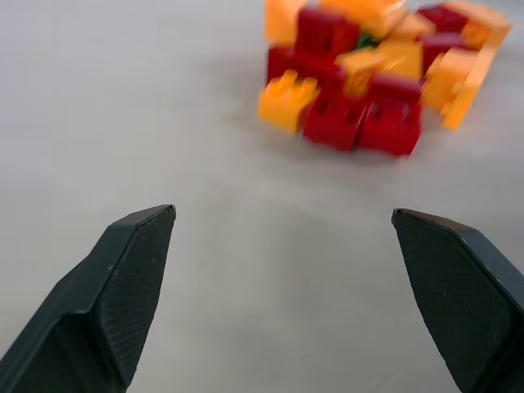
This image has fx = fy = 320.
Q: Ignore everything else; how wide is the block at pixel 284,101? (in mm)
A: 29 mm
